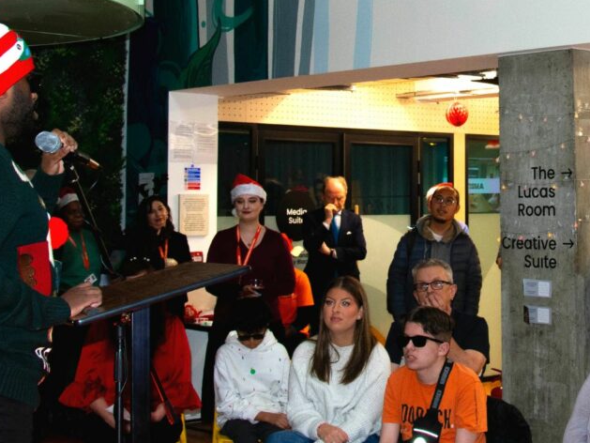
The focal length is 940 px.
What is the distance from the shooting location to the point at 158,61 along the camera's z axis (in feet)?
24.4

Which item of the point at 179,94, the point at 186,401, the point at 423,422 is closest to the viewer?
the point at 423,422

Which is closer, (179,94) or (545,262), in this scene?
(545,262)

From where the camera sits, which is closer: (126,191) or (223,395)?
(223,395)

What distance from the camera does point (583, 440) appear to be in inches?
131

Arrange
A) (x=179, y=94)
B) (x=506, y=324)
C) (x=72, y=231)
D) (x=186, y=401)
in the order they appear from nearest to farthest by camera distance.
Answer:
(x=186, y=401), (x=506, y=324), (x=72, y=231), (x=179, y=94)

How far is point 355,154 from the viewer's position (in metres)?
8.63

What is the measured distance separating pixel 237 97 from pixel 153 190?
1.04 metres

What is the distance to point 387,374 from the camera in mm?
3959

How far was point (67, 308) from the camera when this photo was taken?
6.08ft

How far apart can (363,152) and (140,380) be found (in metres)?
6.75

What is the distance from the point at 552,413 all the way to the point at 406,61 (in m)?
2.14

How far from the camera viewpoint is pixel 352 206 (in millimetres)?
8564

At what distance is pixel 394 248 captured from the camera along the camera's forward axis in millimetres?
8763

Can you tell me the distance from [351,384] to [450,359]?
18.1 inches

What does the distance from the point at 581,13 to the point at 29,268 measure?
139 inches

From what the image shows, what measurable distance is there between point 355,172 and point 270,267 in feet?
9.86

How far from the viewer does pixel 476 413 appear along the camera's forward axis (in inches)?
133

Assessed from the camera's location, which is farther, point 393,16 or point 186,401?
point 393,16

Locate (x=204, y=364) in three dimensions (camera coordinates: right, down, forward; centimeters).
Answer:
(-62, 98, 643)

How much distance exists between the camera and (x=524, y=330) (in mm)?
5072

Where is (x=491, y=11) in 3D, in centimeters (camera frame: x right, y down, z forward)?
(106, -113, 505)

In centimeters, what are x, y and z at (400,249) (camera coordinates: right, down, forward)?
(67, 18, 602)
